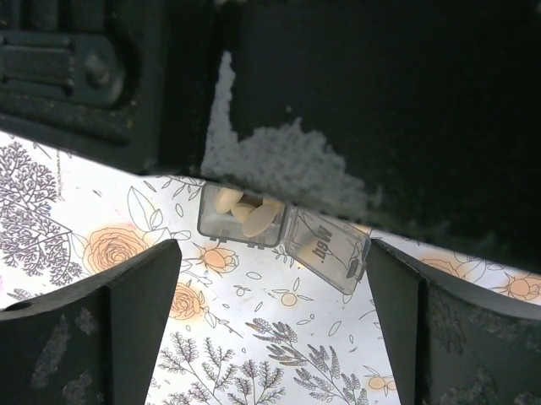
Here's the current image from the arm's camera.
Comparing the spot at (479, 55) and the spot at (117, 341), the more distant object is the spot at (117, 341).
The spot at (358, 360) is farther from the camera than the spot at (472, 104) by eighteen centimetres.
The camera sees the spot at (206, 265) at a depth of eighteen centimetres.
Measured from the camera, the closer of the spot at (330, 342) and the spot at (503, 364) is the spot at (503, 364).
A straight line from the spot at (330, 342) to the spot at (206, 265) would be nine centimetres long.
